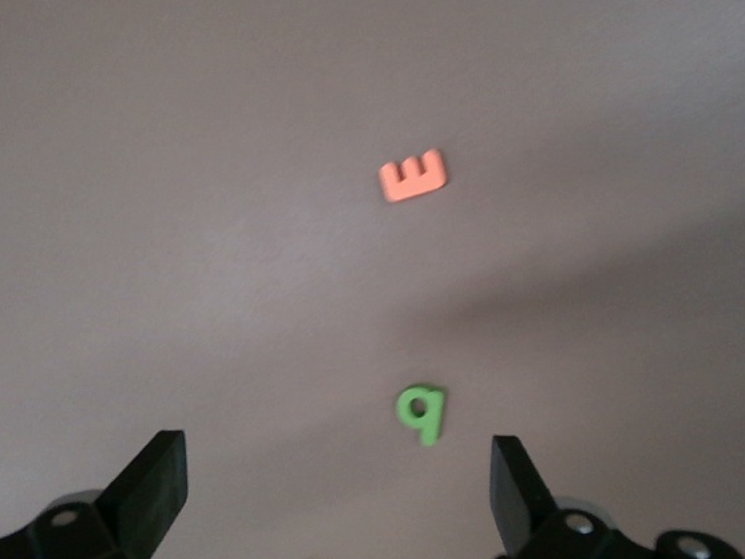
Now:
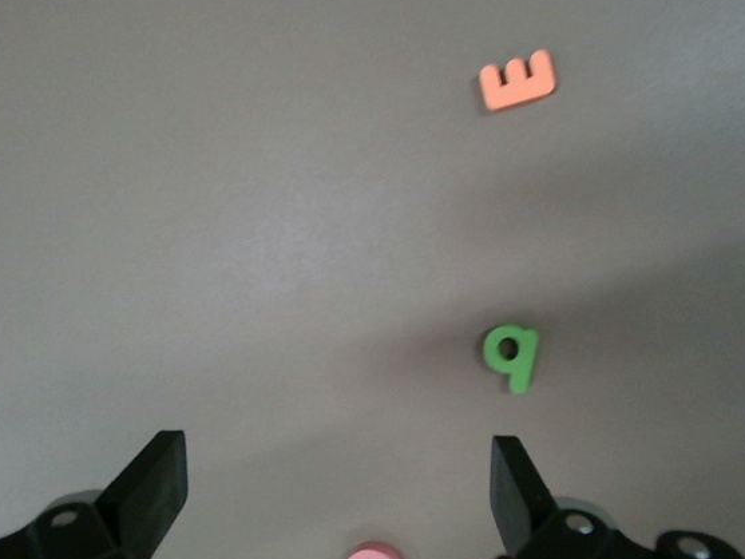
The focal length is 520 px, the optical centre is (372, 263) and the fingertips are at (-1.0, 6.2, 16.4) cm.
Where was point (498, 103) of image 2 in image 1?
[397, 196]
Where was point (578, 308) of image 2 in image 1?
[476, 371]
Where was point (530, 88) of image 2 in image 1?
[424, 183]
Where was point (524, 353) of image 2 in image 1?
[432, 411]
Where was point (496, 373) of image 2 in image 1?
[408, 428]
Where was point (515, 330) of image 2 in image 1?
[423, 392]
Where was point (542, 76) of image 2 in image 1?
[434, 173]
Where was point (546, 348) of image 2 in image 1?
[450, 406]
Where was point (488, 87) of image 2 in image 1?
[389, 182]
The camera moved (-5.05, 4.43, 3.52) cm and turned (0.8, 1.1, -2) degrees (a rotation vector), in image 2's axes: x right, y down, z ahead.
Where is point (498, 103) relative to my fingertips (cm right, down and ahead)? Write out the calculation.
In image 1: (397, 196)
Lens distortion: small
With the camera's turn undone = (397, 196) rotated by (-0.8, -1.1, 2) degrees = (389, 204)
Disparity in x = 389 − 498 = -109 px
Pixels from centre = 389 − 372 = 17 px
Depth = (focal length × move right − pixels from centre × move ahead) / disparity = (520 × (-5.05) − 17 × 3.52) / (-109) = (-2626 − 59.84) / (-109) = -2685.84 / (-109) = 24.6 cm
Right of the camera = (x − centre x) × depth / focal length = (498 − 372) × 24.6 / 520 = 6.0 cm
Down from the camera = (y − centre y) × depth / focal length = (103 − 263) × 24.6 / 520 = -7.6 cm
Offset = (right, down, depth) − fingertips = (6.0, -7.6, 24.6) − (-1.0, 6.2, 16.4) = (7.0, -13.8, 8.2) cm
Would closing now pinch that exact spot? no
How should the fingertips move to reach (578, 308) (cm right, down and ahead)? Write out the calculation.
In image 1: (476, 371)
Lens distortion: small
With the camera's turn undone = (476, 371) rotated by (-0.8, -1.1, 2) degrees = (462, 382)
Disparity in x = 462 − 578 = -116 px
Pixels from centre = 462 − 372 = 90 px
Depth = (focal length × move right − pixels from centre × move ahead) / disparity = (520 × (-5.05) − 90 × 3.52) / (-116) = (-2626 − 316.8) / (-116) = -2942.8 / (-116) = 25.4 cm
Right of the camera = (x − centre x) × depth / focal length = (578 − 372) × 25.4 / 520 = 10.1 cm
Down from the camera = (y − centre y) × depth / focal length = (308 − 263) × 25.4 / 520 = 2.2 cm
Offset = (right, down, depth) − fingertips = (10.1, 2.2, 25.4) − (-1.0, 6.2, 16.4) = (11.1, -4.0, 9.0) cm
Would closing now pinch that exact spot? no
